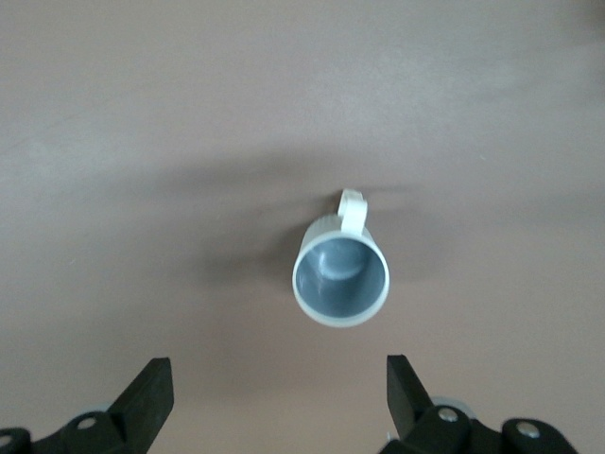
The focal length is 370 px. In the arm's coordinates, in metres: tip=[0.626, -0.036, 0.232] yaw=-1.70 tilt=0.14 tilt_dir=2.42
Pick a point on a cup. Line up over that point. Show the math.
Cup: at (341, 270)
Where the gripper would land: (305, 252)
Offset right in the image ≈ 0.034 m
Offset up in the image ≈ -0.044 m
Image right, in the arm's axes = (cos(yaw), sin(yaw)) = (cos(-1.70), sin(-1.70)) = (-0.129, -0.992)
Image up, in the arm's axes = (-sin(yaw), cos(yaw)) = (0.992, -0.129)
Move = offset right * image right + offset up * image up = 0.034 * (-0.129, -0.992) + (-0.044) * (0.992, -0.129) = (-0.048, -0.028) m
Goal = tip + move = (0.626, -0.036) + (-0.048, -0.028) = (0.578, -0.064) m
Distance to move = sqrt((-0.048)^2 + (-0.028)^2) = 0.056 m
Lined up already (within 0.02 m)? 0.056 >= 0.02, so no
